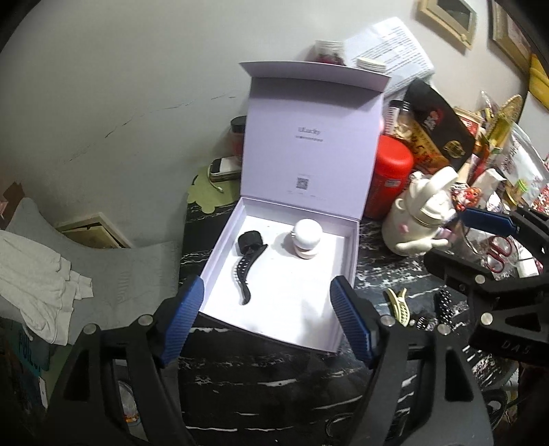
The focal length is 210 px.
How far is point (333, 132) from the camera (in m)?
0.308
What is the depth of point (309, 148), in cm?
32.9
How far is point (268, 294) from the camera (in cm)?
34.2
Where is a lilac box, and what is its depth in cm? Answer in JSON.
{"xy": [313, 121], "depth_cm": 31.1}
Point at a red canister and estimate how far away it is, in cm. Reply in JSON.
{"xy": [393, 166], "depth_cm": 30.4}
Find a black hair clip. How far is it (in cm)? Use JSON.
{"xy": [250, 242], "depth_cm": 36.1}
